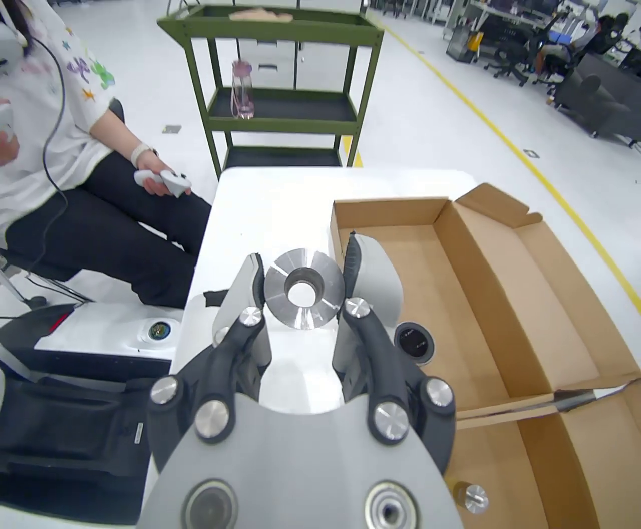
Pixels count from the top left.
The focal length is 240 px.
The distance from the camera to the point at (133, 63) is two hundred twenty-five centimetres.
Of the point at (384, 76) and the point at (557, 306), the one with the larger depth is the point at (384, 76).
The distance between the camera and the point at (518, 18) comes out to two hundred forty-one centimetres.
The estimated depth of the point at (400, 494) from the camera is four centimetres.
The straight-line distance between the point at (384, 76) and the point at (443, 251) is two hundred sixty-nine centimetres.
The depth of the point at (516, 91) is two hundred forty-two centimetres.
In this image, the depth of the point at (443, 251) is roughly forty-three centimetres.
